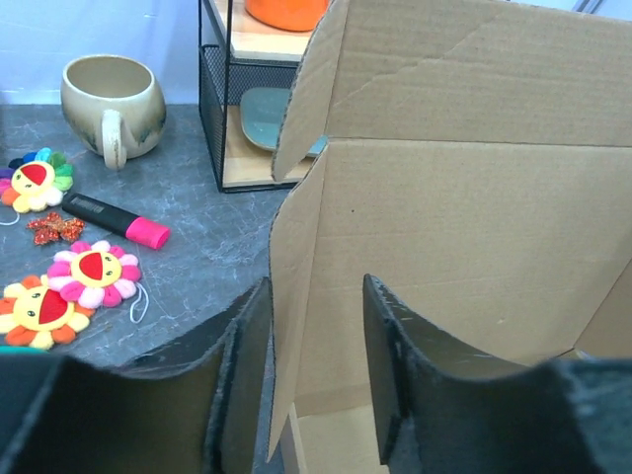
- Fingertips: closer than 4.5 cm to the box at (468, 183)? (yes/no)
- no
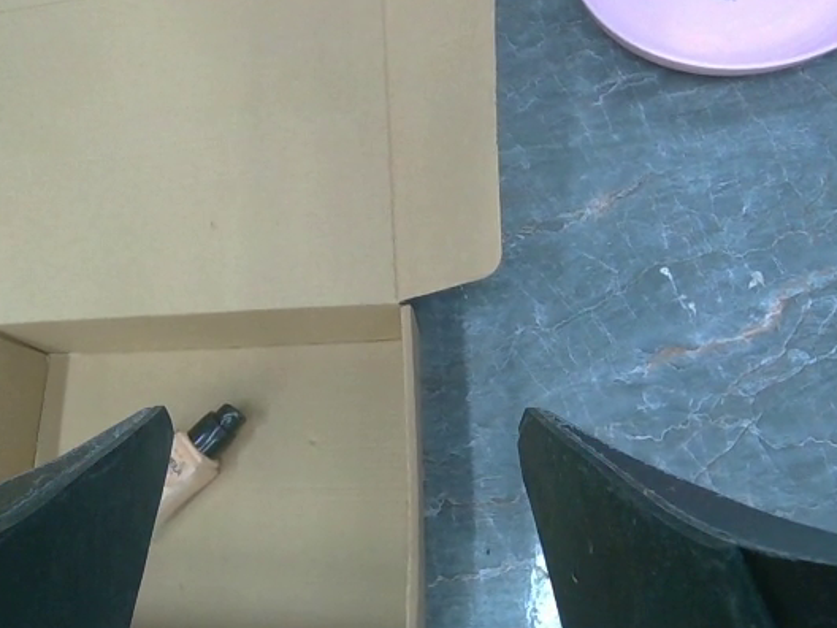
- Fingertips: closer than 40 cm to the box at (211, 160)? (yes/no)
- yes
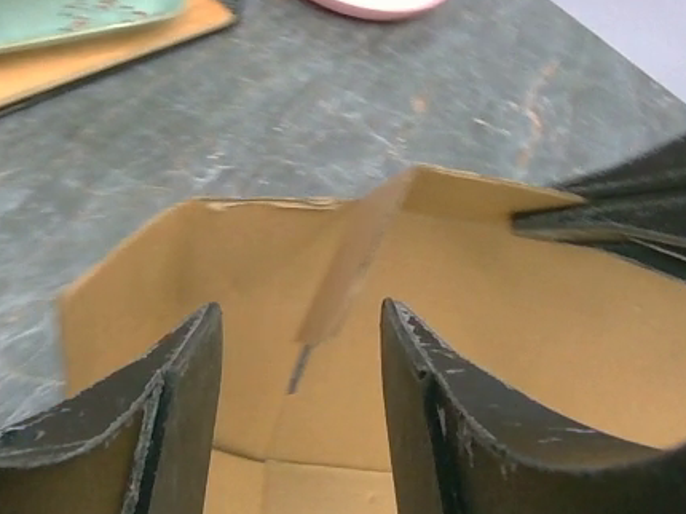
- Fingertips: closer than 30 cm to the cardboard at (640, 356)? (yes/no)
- yes
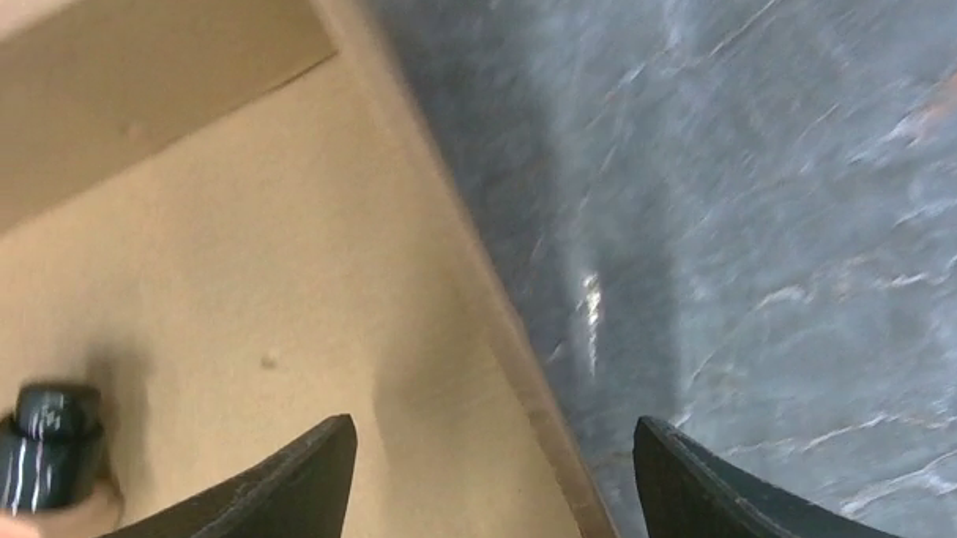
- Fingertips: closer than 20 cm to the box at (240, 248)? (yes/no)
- yes
